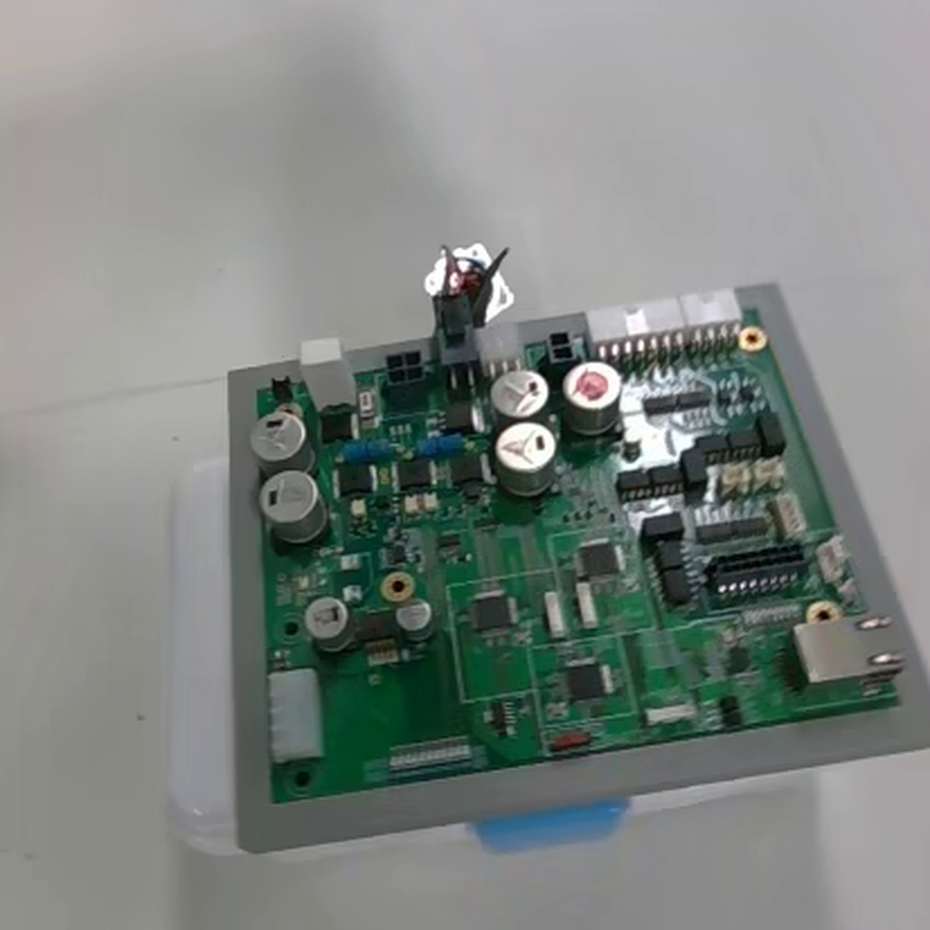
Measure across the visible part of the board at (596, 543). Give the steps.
True size ≈ 17.2 cm
Edge pixels: (265, 595), (830, 507)
Size in pixels = √((830 - 265)² + (595 - 507)²) = 572 px
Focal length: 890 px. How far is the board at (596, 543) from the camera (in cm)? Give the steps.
Distance from the camera = focal length × true size / size in pixels = 890 × 17.2 / 572 = 26.8 cm
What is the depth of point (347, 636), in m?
0.25
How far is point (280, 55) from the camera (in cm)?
62.5
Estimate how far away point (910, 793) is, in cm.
36.0
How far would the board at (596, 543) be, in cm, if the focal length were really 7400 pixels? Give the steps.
Distance from the camera = focal length × true size / size in pixels = 7400 × 17.2 / 572 = 222.5 cm
